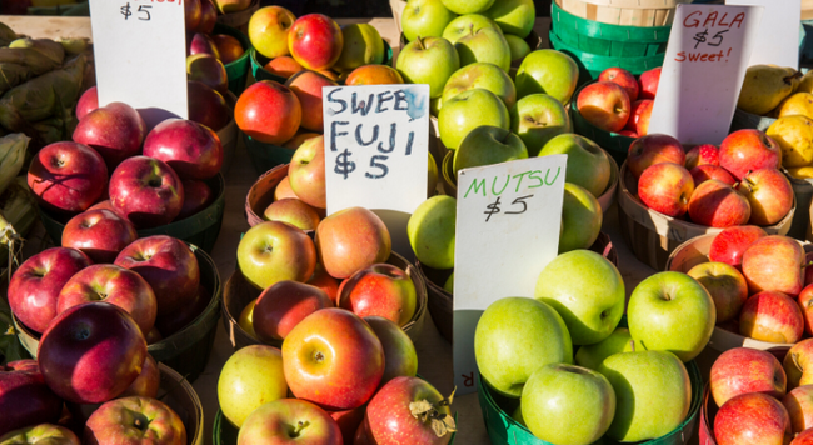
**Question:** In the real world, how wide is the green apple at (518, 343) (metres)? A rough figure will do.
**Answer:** 0.07

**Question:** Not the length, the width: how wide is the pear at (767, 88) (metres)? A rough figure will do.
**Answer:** 0.06

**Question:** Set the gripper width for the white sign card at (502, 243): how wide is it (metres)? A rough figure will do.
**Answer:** 0.08

